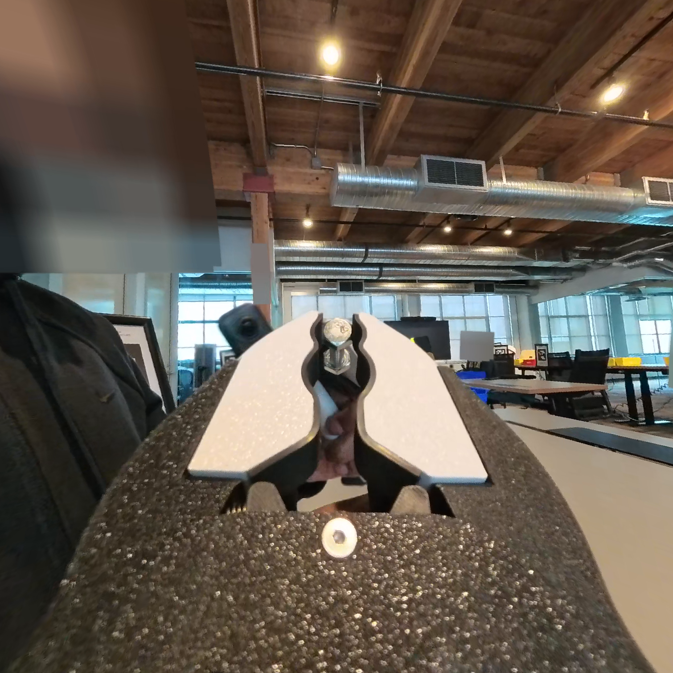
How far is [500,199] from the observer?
309.6cm

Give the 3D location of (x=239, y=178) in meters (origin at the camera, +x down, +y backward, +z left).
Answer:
(-1.740, -3.201, 1.077)

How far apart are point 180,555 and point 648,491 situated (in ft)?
1.803

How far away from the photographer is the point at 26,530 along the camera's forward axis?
0.148m

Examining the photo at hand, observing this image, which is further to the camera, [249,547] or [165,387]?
[165,387]

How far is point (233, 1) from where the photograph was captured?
167.7cm

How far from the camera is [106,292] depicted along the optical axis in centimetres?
264.7

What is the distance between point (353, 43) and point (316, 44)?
28.8 centimetres

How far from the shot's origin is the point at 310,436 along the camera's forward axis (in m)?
0.070

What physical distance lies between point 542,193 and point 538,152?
891 millimetres

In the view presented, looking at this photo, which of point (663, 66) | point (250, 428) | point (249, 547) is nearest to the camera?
point (249, 547)

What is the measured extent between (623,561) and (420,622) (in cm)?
34.6

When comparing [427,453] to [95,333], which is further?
[95,333]

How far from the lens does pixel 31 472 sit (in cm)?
16.1

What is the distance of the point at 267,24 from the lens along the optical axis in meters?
2.112

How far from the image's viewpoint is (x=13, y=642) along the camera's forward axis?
12.7 centimetres

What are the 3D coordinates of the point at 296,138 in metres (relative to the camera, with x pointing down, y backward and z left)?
(-2.187, -3.199, 0.446)
